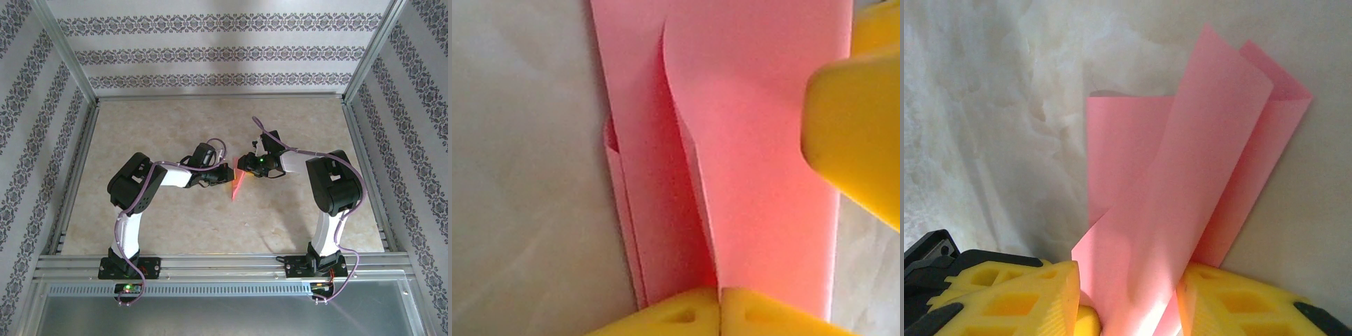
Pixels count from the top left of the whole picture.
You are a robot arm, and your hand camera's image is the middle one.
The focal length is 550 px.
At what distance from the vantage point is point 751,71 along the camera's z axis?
0.096 metres

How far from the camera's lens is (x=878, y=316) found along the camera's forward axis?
0.161 m

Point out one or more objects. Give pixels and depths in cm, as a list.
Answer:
- paper [766, 31]: 9.6 cm

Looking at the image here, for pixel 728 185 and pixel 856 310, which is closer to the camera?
pixel 728 185

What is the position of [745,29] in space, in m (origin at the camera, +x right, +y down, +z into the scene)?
(0.012, -0.025, 0.094)

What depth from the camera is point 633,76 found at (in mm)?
84

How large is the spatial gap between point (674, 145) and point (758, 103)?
19 mm

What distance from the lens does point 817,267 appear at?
11.0 cm

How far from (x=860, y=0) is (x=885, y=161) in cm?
8.3

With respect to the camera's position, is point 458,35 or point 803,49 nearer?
point 458,35

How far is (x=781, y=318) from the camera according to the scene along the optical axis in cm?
8.0

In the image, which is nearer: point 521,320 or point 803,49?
point 521,320

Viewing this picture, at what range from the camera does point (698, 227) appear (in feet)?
0.312

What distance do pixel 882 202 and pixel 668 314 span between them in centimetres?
3.5

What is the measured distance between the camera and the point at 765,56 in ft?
0.318

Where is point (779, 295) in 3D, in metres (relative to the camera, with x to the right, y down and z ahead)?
(0.020, 0.024, 0.106)

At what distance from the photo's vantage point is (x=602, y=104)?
0.083m

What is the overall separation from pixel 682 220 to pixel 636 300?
0.015 metres
